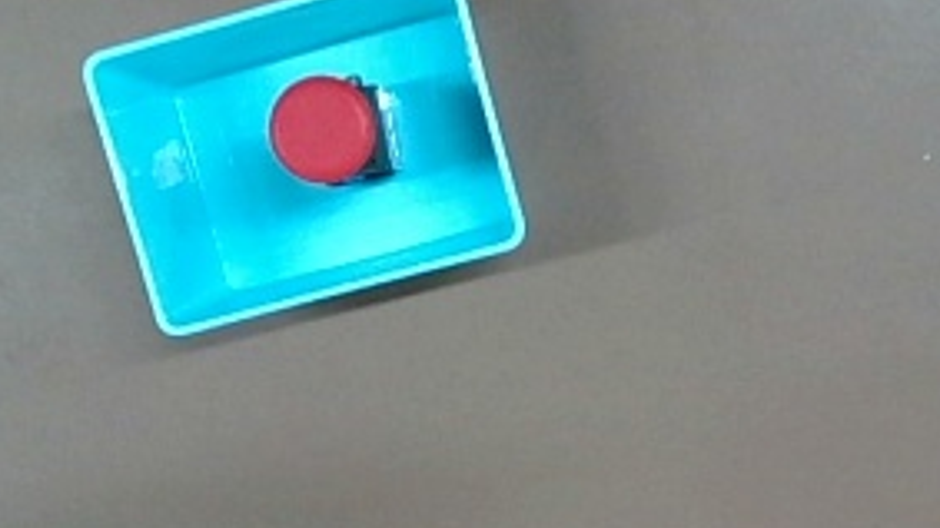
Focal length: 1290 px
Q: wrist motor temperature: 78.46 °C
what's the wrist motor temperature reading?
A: 78.46 °c
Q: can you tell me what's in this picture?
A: a bright blue open bin sits on a plain greyish brown surface, with a round red button on a dark base inside it.
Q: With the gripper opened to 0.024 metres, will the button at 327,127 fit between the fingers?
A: No.
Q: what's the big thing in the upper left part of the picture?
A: a bright blue open bin
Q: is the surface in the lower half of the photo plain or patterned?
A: it's plain, a dull greyish brown.
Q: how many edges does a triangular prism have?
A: a triangular prism has nine edges.
